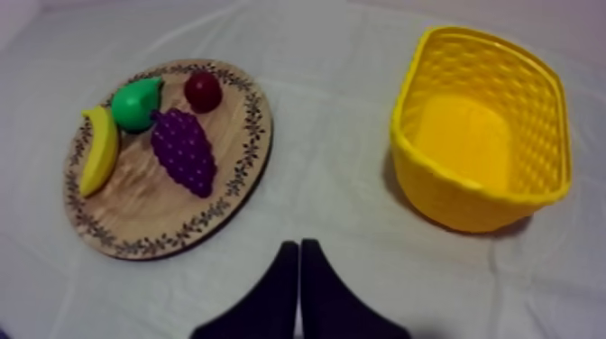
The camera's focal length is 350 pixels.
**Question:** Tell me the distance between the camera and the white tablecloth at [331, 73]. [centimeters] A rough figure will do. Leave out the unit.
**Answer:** 48

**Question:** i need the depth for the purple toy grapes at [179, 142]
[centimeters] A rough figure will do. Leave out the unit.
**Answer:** 37

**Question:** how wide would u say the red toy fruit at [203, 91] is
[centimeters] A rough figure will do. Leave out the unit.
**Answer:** 5

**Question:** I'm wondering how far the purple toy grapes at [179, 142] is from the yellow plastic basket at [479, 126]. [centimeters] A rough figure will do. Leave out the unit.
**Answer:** 37

